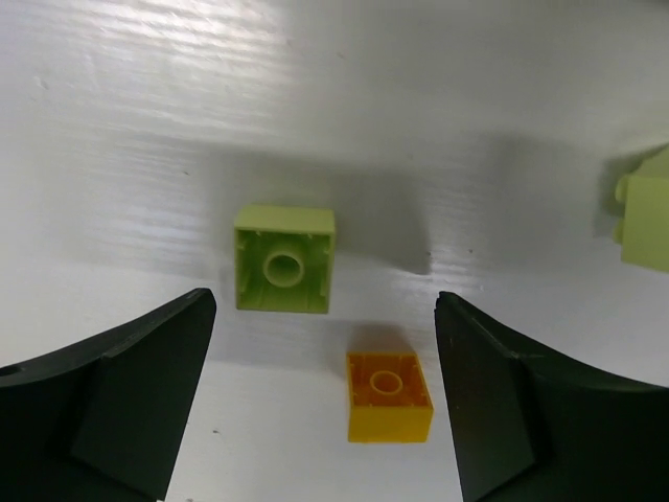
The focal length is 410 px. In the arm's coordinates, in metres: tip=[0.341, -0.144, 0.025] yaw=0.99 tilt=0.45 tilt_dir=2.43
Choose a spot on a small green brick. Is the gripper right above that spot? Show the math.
Small green brick: pixel (284, 245)
Going straight down, the gripper lands at: (317, 300)
Offset right in the picture ≈ -0.010 m
Offset up in the picture ≈ 0.024 m
Picture right, in the arm's axes = (cos(yaw), sin(yaw)) = (cos(0.99), sin(0.99)) = (0.549, 0.836)
Picture up, in the arm's axes = (-sin(yaw), cos(yaw)) = (-0.836, 0.549)
Move = offset right × picture right + offset up × picture up = -0.010 × (0.549, 0.836) + 0.024 × (-0.836, 0.549) = (-0.026, 0.005) m
Target = tip + move = (0.341, -0.144) + (-0.026, 0.005) = (0.315, -0.139) m
Length of the move = √((-0.026)² + 0.005²) = 0.026 m
Lined up (within 0.02 m)? 0.026 ≥ 0.02, so no
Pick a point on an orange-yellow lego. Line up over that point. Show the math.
Orange-yellow lego: pixel (389, 396)
Going straight down, the gripper lands at: (317, 300)
Offset right in the picture ≈ 0.027 m
Offset up in the picture ≈ -0.038 m
Picture right, in the arm's axes = (cos(yaw), sin(yaw)) = (cos(0.99), sin(0.99)) = (0.549, 0.836)
Picture up, in the arm's axes = (-sin(yaw), cos(yaw)) = (-0.836, 0.549)
Move = offset right × picture right + offset up × picture up = 0.027 × (0.549, 0.836) + (-0.038) × (-0.836, 0.549) = (0.047, 0.002) m
Target = tip + move = (0.341, -0.144) + (0.047, 0.002) = (0.388, -0.142) m
Length of the move = √(0.047² + 0.002²) = 0.047 m
Already lined up (within 0.02 m)? 0.047 ≥ 0.02, so no
